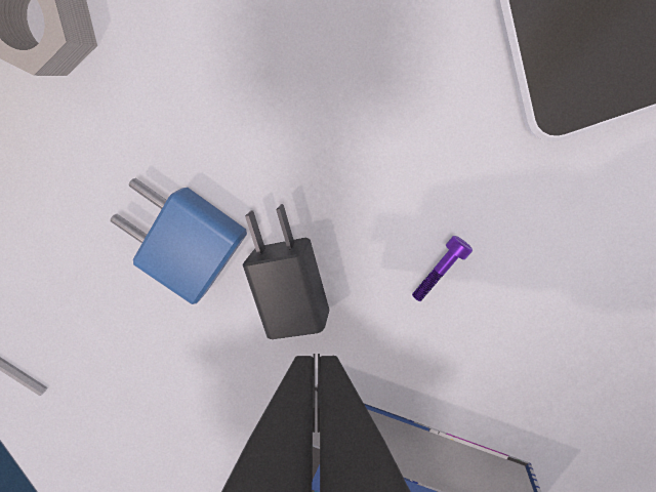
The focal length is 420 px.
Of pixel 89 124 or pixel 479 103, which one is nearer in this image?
pixel 479 103

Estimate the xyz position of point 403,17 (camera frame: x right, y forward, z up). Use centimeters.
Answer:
(2.5, 14.1, 7.7)

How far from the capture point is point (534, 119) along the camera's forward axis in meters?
0.140

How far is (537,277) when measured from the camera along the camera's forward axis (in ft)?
0.552

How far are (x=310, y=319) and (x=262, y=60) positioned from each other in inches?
3.87

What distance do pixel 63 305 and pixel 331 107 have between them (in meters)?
0.162

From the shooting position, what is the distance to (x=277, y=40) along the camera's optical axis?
0.149 metres

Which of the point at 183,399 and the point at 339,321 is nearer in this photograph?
the point at 339,321

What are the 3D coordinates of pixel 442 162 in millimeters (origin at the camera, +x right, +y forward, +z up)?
(43, 157, 31)

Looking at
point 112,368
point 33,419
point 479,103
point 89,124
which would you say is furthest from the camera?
point 33,419

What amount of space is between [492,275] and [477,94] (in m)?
0.070

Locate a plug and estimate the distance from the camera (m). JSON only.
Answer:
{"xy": [285, 283], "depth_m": 0.162}

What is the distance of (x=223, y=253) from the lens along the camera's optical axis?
0.166 metres

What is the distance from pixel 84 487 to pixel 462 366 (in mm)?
237

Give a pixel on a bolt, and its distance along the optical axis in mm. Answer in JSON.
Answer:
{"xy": [443, 265], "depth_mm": 164}

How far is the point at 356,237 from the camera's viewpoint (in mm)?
172

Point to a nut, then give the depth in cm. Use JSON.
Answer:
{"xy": [57, 40], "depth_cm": 14.3}

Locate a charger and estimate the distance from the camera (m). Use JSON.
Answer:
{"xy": [183, 241], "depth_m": 0.167}

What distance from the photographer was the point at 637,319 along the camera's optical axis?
0.554 feet

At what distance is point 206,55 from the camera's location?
0.155 meters

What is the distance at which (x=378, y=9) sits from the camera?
0.142 metres
